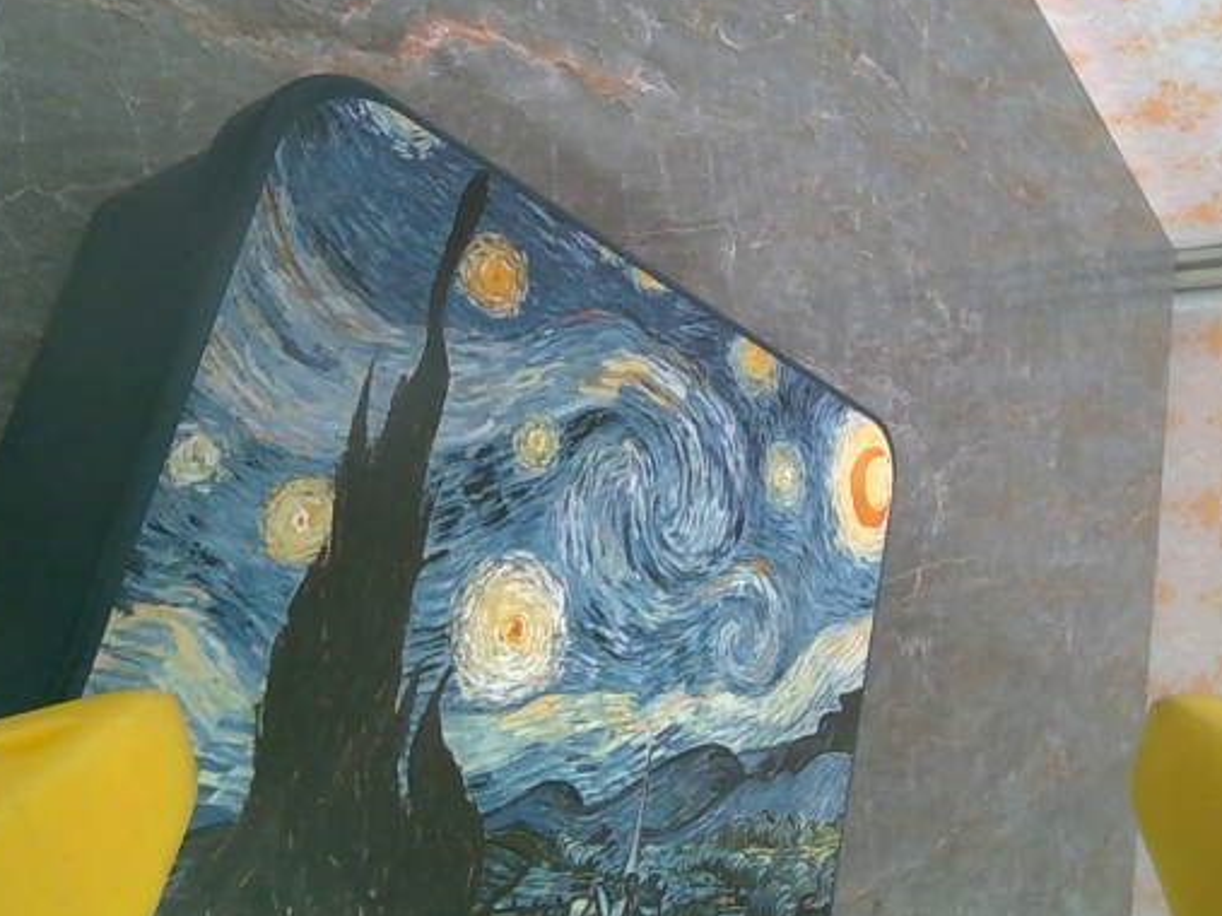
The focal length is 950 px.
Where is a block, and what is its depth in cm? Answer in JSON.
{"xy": [661, 832], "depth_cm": 17.1}
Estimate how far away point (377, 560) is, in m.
0.130
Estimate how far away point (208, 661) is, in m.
0.113
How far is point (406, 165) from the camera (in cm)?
13.5
